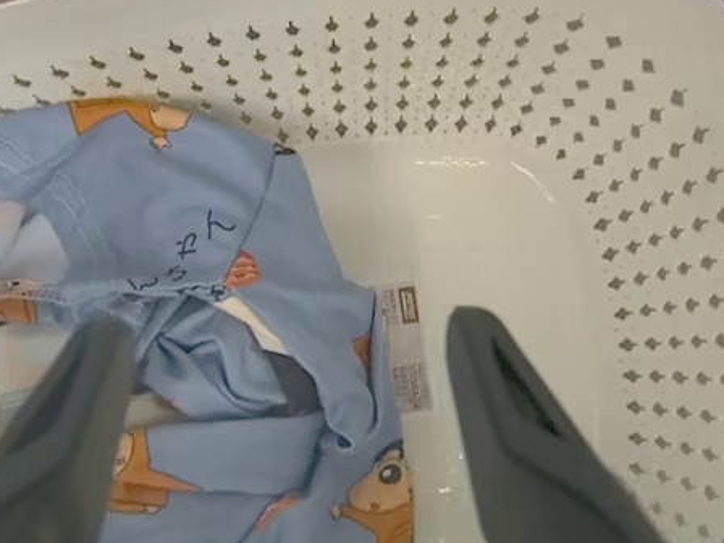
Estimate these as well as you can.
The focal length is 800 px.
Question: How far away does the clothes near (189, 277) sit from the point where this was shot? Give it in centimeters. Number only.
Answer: 26.2

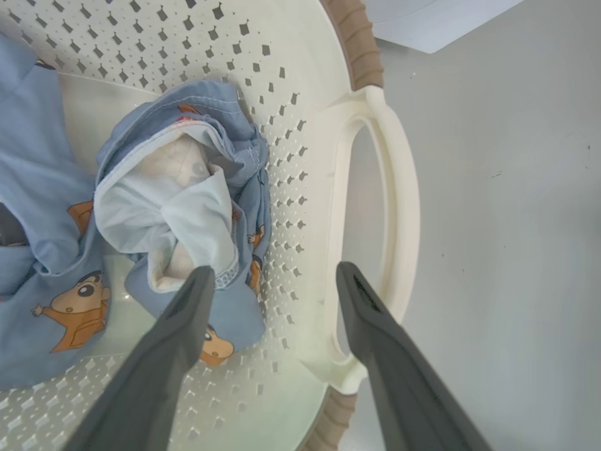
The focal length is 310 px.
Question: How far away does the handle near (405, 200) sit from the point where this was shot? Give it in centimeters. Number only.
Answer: 10.3

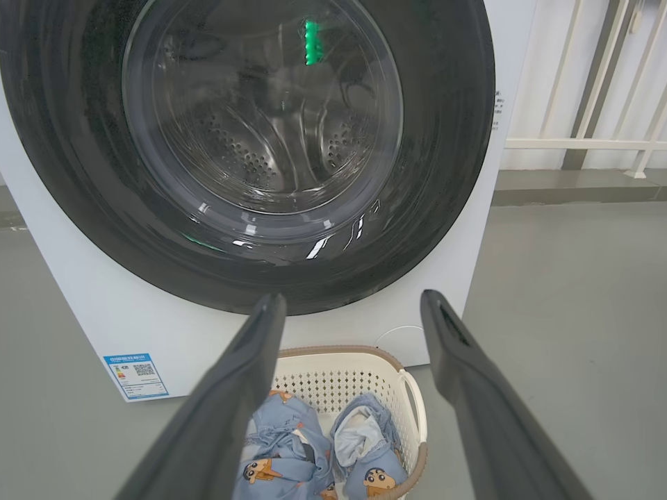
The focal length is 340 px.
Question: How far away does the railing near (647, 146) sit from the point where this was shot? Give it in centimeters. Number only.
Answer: 132.0

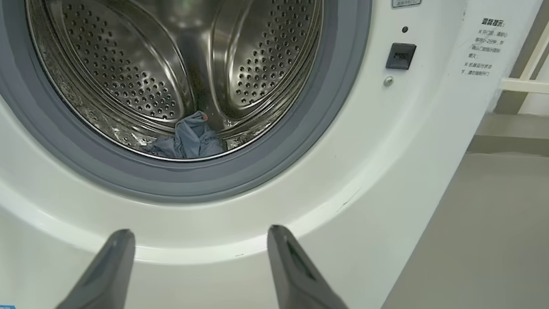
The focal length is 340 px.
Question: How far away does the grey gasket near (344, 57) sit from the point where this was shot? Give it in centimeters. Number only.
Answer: 31.6

